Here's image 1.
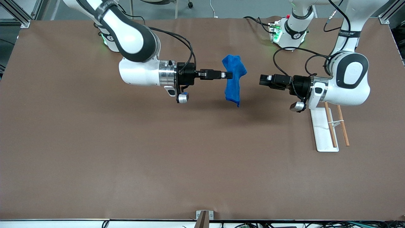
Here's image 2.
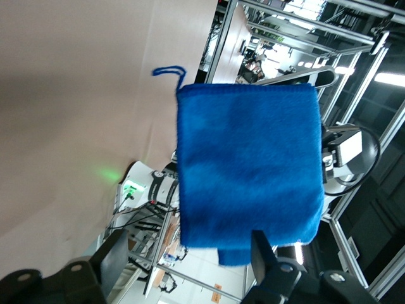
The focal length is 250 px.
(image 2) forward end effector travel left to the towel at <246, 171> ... 13 millimeters
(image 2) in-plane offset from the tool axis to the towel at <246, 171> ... Right by 40 millimeters, up by 50 millimeters
